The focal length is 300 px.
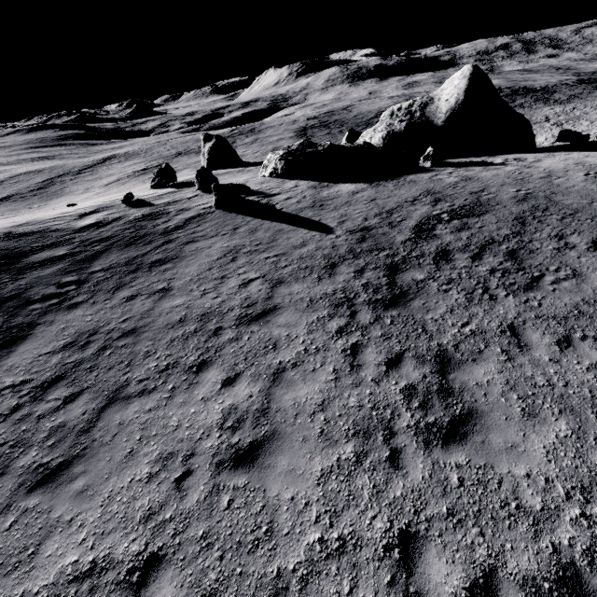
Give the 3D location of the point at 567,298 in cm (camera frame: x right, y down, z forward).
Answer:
(758, -1, 841)

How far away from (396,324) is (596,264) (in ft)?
22.7

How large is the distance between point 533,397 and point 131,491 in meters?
8.33

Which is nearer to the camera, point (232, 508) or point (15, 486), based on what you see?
point (232, 508)

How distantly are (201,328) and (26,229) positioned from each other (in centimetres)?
1514

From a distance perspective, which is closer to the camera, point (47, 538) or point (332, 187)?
point (47, 538)

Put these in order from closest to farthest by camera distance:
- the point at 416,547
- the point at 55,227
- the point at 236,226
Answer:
the point at 416,547 < the point at 236,226 < the point at 55,227

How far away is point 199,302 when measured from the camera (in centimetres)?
1020

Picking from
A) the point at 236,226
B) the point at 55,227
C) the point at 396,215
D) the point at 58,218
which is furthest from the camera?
the point at 58,218

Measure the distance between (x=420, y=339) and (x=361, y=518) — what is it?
4461mm

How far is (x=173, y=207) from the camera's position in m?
17.9

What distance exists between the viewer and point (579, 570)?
4191 mm

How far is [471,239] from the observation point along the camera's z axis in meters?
11.5

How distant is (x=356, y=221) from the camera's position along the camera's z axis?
45.2ft

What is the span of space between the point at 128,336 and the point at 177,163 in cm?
5299

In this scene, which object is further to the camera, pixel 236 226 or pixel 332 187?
pixel 332 187

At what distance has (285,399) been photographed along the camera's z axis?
6953mm

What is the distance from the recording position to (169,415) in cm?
698

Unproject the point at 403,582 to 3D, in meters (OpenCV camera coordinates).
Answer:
(1.52, 4.10, 4.31)

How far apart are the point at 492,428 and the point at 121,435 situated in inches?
310

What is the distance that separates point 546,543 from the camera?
4.46 m

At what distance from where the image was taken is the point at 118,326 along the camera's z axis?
970cm

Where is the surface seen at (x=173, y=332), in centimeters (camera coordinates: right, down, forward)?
(-386, 105, 919)
